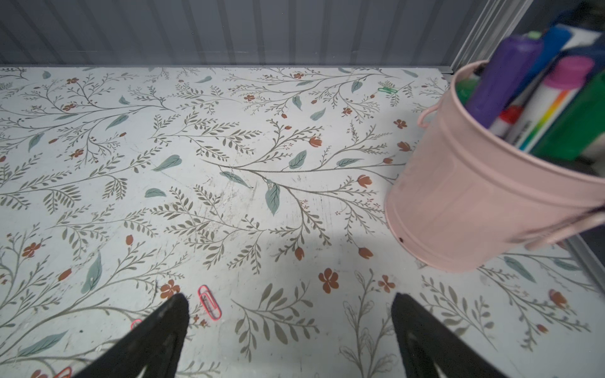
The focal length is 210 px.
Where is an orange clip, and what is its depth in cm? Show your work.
Position in the image: (211, 306)
Endpoints: (200, 287), (218, 319)
Size in pixels = √((218 − 200)² + (319 − 287)²) = 37 px
True size ≈ 2.7 cm
Depth = focal length × true size ÷ size in pixels = 210 × 2.7 ÷ 37 = 15.3 cm
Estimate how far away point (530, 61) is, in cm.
10.0
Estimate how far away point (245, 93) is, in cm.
31.7
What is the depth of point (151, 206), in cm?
21.0
